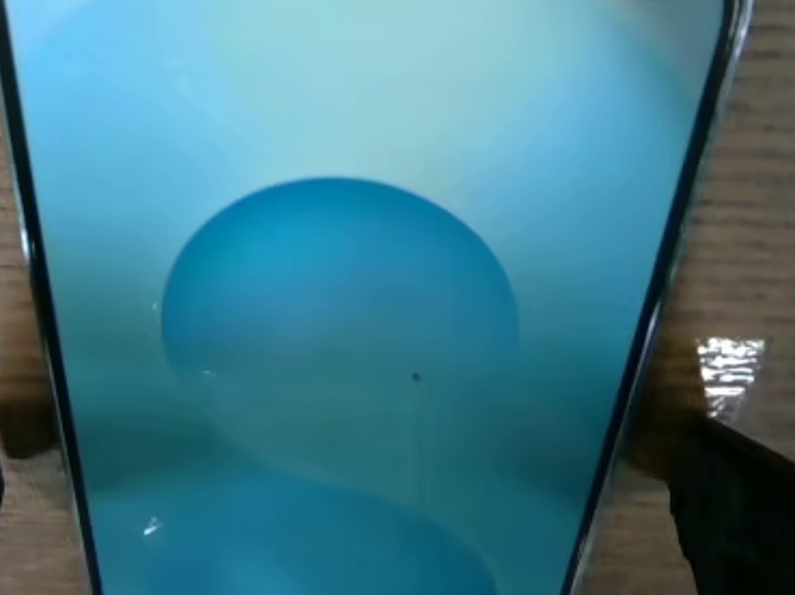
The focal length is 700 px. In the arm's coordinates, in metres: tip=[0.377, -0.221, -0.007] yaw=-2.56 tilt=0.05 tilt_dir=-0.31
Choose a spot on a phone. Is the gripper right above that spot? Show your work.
Phone: at (358, 102)
Spot straight below the gripper: (336, 456)
Offset right in the picture ≈ 0.002 m
Offset up in the picture ≈ 0.050 m
Picture right, in the arm's axes = (cos(yaw), sin(yaw)) = (cos(-2.56), sin(-2.56)) = (-0.836, -0.549)
Picture up, in the arm's axes = (-sin(yaw), cos(yaw)) = (0.549, -0.836)
Move = offset right × picture right + offset up × picture up = 0.002 × (-0.836, -0.549) + 0.050 × (0.549, -0.836) = (0.026, -0.043) m
New position = tip + move = (0.377, -0.221) + (0.026, -0.043) = (0.403, -0.264) m
Distance to move = √(0.026² + (-0.043)²) = 0.050 m
Lined up (within 0.02 m)? 0.050 ≥ 0.02, so no
